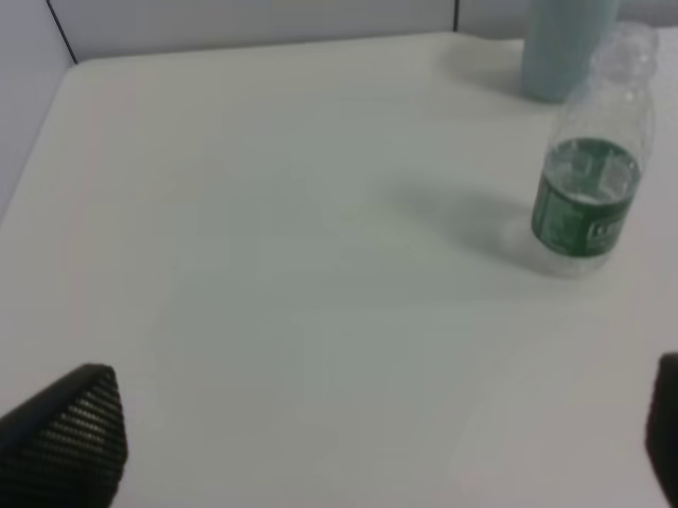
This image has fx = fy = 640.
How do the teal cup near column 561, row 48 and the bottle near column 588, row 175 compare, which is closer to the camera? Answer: Pretty sure it's the bottle.
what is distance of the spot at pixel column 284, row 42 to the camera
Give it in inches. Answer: About 27.2 in from the camera.
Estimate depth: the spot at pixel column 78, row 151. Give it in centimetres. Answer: Depth: 57.0 cm.
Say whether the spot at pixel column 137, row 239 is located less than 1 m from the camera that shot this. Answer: yes
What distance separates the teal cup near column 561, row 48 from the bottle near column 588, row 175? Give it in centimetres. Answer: 21.0 cm
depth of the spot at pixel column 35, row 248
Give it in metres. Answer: Its depth is about 0.486 m.
